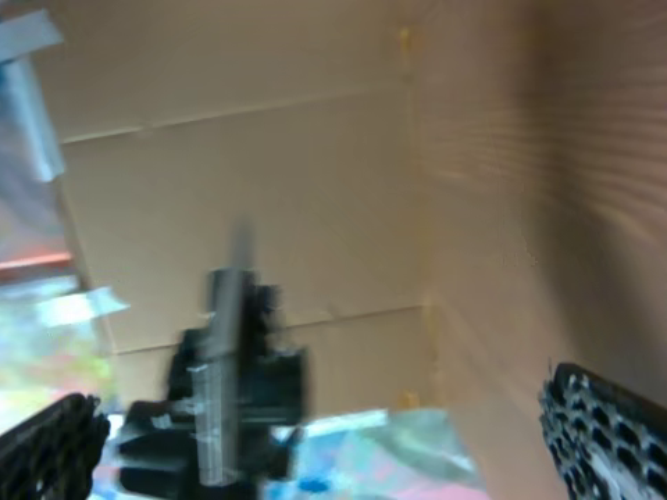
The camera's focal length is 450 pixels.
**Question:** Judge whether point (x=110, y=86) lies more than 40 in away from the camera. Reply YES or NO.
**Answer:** NO

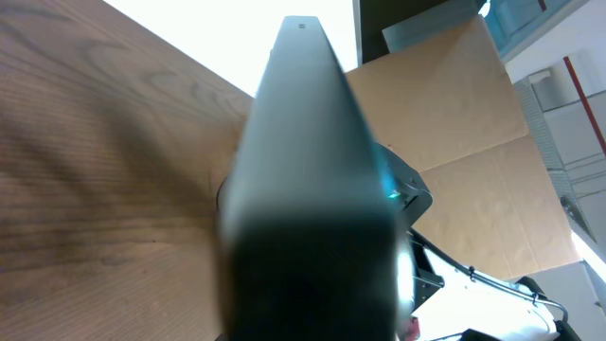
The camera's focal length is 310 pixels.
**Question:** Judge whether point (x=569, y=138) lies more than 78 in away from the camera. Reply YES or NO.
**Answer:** YES

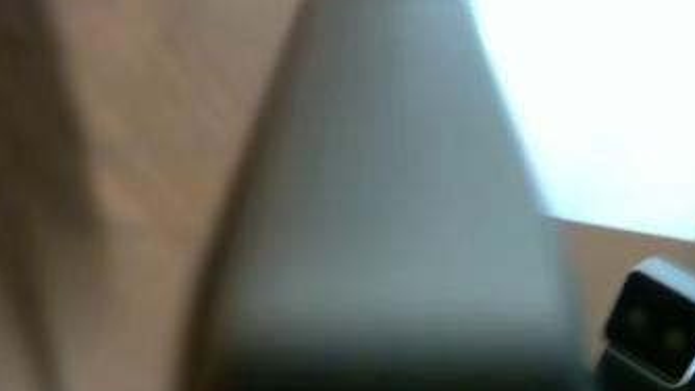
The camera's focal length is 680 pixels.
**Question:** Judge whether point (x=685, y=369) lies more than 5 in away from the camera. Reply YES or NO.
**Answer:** YES

